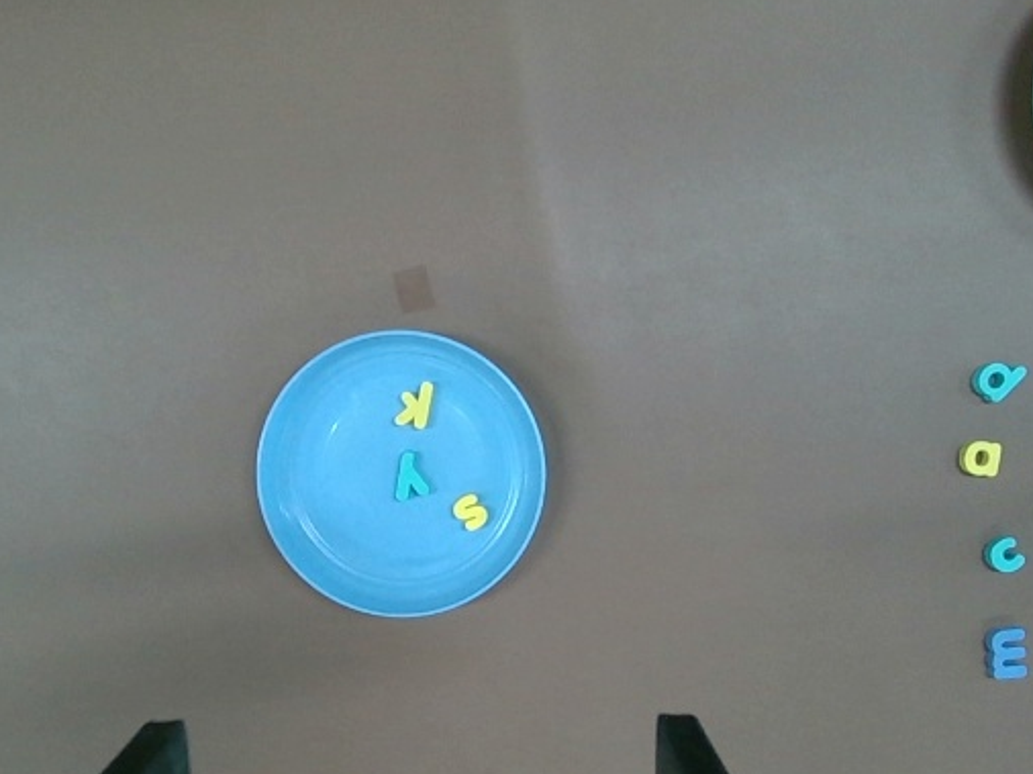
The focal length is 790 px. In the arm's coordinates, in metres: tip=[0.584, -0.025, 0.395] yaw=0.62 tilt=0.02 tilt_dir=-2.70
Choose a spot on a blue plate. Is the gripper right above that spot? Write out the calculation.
Blue plate: pixel (390, 542)
Spot straight below the gripper: (472, 474)
Offset right in the picture ~ -0.059 m
Offset up in the picture ~ -0.048 m
Picture right, in the arm's axes = (cos(yaw), sin(yaw)) = (cos(0.62), sin(0.62)) = (0.814, 0.581)
Picture up, in the arm's axes = (-sin(yaw), cos(yaw)) = (-0.581, 0.814)
Move = offset right * picture right + offset up * picture up = -0.059 * (0.814, 0.581) + (-0.048) * (-0.581, 0.814) = (-0.020, -0.073) m
Goal = tip + move = (0.584, -0.025) + (-0.020, -0.073) = (0.564, -0.098) m
Distance to move = sqrt((-0.020)**2 + (-0.073)**2) = 0.076 m
Lined up (within 0.02 m)? 0.076 >= 0.02, so no
